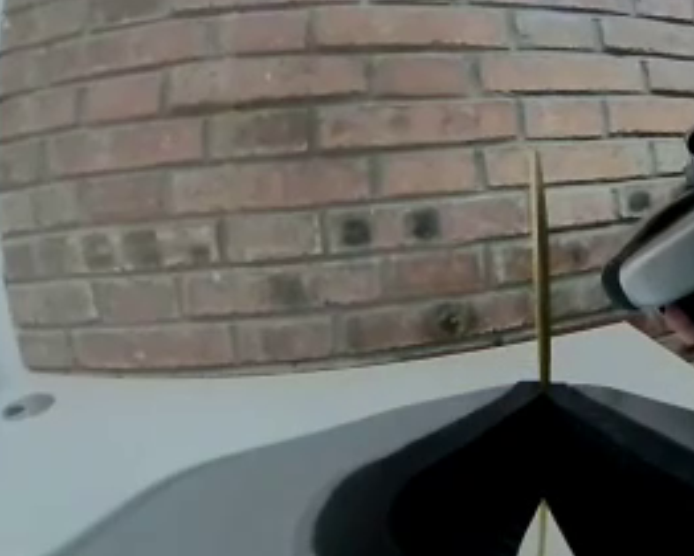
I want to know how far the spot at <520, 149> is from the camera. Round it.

About 42 centimetres.

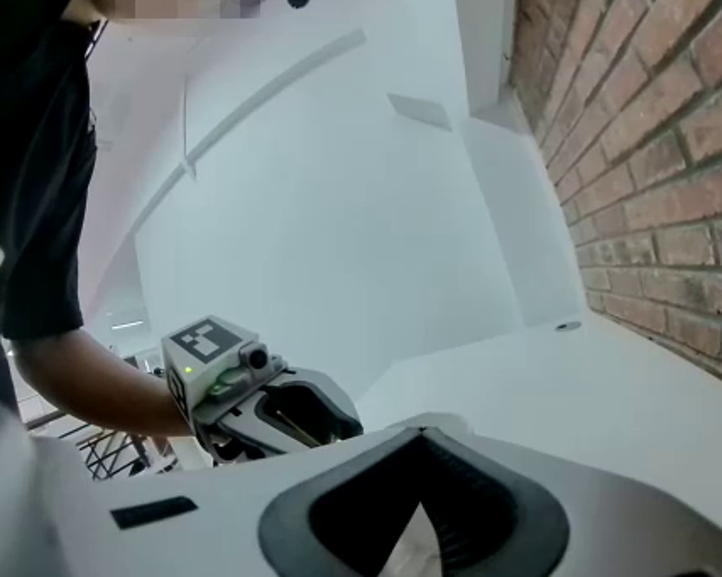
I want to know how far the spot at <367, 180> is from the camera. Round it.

About 94 centimetres.

